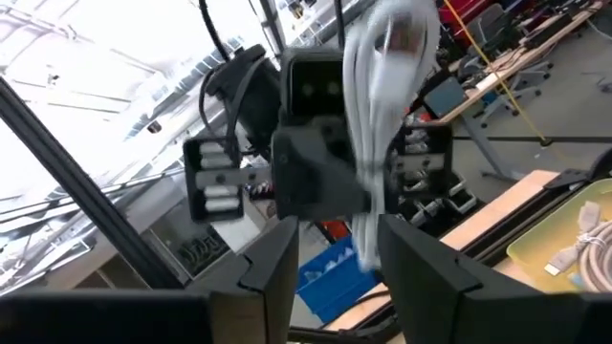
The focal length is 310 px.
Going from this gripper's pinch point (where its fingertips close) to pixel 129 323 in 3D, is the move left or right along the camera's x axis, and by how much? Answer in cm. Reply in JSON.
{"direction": "left", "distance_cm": 3.1}

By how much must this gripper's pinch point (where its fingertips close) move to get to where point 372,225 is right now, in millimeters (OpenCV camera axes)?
(18, 4, 26)

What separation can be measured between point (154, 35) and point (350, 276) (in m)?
3.090

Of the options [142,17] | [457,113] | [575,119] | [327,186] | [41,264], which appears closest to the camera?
[327,186]

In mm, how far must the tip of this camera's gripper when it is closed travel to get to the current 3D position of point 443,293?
49

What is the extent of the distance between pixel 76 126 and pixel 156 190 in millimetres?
1495

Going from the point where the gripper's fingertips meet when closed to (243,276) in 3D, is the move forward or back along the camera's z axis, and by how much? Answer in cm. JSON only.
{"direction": "back", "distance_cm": 4.6}

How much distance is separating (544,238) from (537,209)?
0.140 metres

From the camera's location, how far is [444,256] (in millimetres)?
72

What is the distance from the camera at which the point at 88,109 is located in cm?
336.7

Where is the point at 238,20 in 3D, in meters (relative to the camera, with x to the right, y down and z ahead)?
(-0.790, -1.759, 3.542)

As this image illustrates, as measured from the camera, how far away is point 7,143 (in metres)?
2.946

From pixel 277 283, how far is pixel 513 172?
285.5 centimetres

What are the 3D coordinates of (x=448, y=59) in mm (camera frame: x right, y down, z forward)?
(1911, -1550, 4192)

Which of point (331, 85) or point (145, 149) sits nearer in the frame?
point (331, 85)

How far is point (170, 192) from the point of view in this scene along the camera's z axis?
15.315 ft

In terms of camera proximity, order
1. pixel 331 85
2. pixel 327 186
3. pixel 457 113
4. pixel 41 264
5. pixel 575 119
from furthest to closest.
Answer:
1. pixel 41 264
2. pixel 575 119
3. pixel 457 113
4. pixel 331 85
5. pixel 327 186

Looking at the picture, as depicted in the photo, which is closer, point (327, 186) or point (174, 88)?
point (327, 186)

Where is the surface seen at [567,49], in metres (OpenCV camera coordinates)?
(3.449, -1.652, 4.076)

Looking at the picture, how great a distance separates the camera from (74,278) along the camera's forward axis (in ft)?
14.556

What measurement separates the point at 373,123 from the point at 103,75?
3.854m

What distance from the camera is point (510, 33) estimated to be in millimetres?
2419

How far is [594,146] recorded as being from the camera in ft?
6.683

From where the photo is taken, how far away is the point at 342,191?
0.496 feet

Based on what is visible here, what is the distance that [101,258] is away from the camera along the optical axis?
449.3 centimetres

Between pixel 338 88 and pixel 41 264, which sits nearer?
pixel 338 88

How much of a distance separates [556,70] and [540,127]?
5.086 feet
